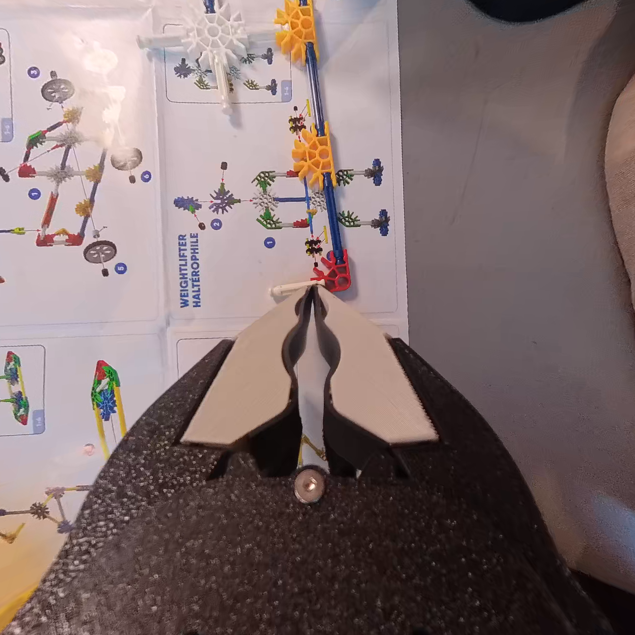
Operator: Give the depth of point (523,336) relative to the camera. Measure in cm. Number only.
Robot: 16.5
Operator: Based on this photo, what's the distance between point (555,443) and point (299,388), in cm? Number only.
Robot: 16.2
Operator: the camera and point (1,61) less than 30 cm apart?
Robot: yep
